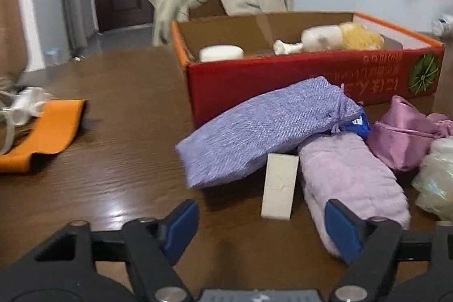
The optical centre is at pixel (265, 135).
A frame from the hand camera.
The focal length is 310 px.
1. xyz of the purple knit pouch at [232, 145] relative to the camera, in centimetres, axes x right, y up, z backward.
(-2.1, -1.1, -21.5)
2. Suppose the camera sits at the origin with axes x right, y up, z backward. Where, in centimetres, is the lilac fuzzy roll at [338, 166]?
(4.8, -2.3, -19.3)
